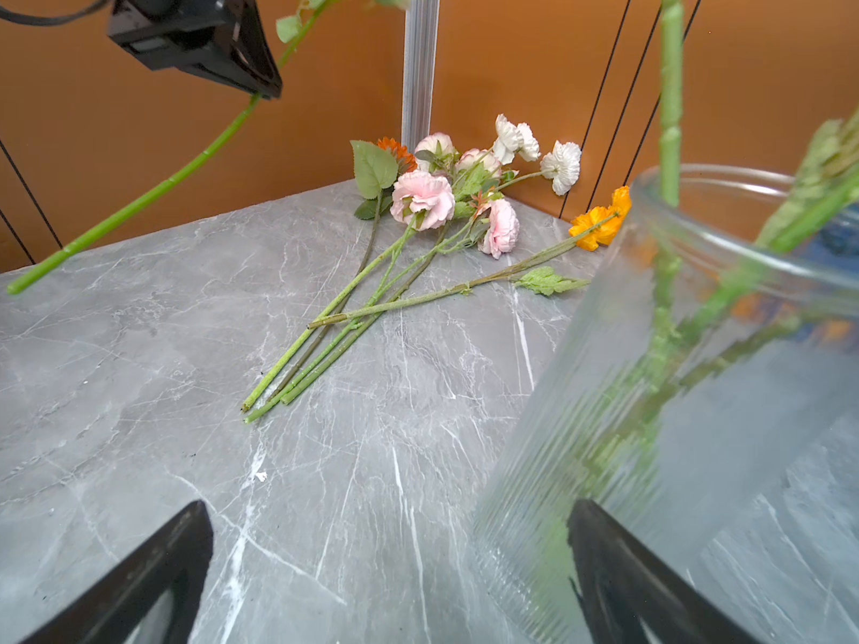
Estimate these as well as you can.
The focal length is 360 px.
For the pink bloom at (421, 193) versus the green leaf at (375, 162), closer to the camera is the pink bloom.
Measured point to point, the pink bloom at (421, 193) and the green leaf at (375, 162) are 6.2 inches apart.
In reality, the pink bloom at (421, 193) is 3.0 inches wide.
